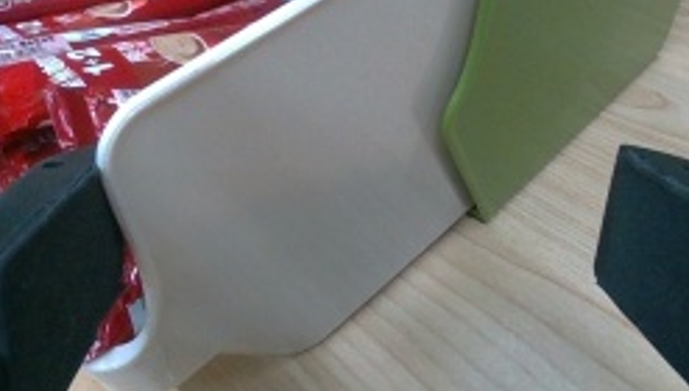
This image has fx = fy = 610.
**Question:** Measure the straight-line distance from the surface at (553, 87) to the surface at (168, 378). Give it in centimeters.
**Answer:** In the real scene, the surface at (553, 87) and the surface at (168, 378) are separated by 13.1 cm, point to point.

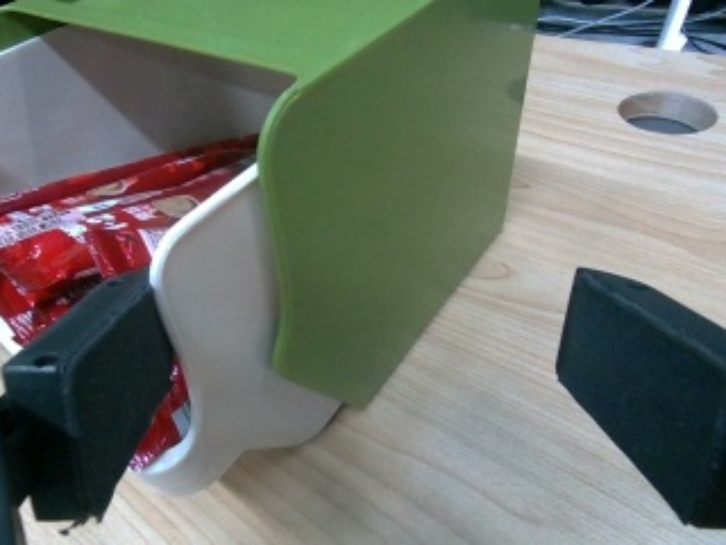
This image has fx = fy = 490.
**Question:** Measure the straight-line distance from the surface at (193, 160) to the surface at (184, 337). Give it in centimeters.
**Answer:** In the real scene, the surface at (193, 160) and the surface at (184, 337) are separated by 12.7 cm, point to point.

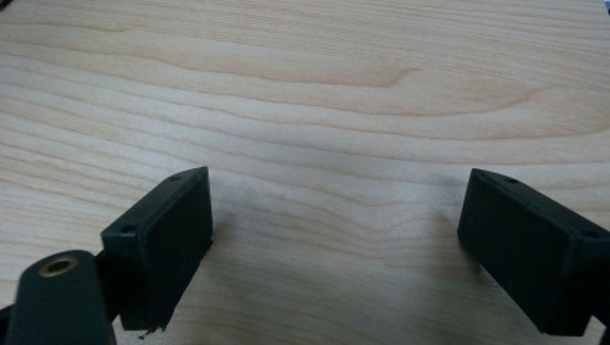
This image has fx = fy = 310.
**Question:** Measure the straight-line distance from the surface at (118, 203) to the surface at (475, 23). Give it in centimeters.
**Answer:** In the real scene, the surface at (118, 203) and the surface at (475, 23) are separated by 17.3 cm, point to point.

